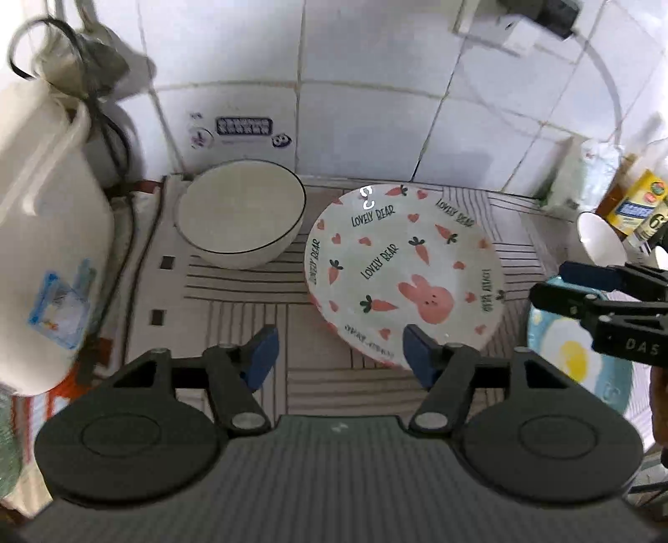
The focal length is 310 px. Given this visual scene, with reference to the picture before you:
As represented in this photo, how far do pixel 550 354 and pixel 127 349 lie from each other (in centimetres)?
38.8

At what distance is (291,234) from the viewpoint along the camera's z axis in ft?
0.831

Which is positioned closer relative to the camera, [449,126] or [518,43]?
[518,43]

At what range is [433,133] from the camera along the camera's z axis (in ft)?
0.951

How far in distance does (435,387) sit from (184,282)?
230 mm

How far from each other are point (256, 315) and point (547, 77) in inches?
14.15

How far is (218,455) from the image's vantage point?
0.050 meters

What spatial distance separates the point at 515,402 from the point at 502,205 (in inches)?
13.70

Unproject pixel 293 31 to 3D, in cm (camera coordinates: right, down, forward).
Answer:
(-3.2, -17.4, 18.9)

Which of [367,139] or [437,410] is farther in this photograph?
[367,139]

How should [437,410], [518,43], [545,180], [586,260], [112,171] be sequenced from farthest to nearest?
[545,180] > [586,260] > [112,171] > [518,43] > [437,410]

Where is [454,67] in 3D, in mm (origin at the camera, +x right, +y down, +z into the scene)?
(104, -171, 223)

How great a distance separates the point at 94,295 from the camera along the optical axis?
0.622 ft

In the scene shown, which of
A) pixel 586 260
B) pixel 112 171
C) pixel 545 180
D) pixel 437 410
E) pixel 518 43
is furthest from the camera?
pixel 545 180

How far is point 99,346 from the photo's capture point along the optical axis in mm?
197

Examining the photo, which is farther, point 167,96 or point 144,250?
point 144,250

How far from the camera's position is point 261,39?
0.626 ft

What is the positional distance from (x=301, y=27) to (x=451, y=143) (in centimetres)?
19.6

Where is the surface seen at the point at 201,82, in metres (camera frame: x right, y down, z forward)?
(-0.114, -0.150, 0.213)

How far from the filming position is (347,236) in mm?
289

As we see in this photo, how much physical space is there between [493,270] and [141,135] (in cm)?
37.5

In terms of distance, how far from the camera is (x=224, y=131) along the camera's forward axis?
0.262m

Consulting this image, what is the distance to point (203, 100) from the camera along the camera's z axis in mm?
229
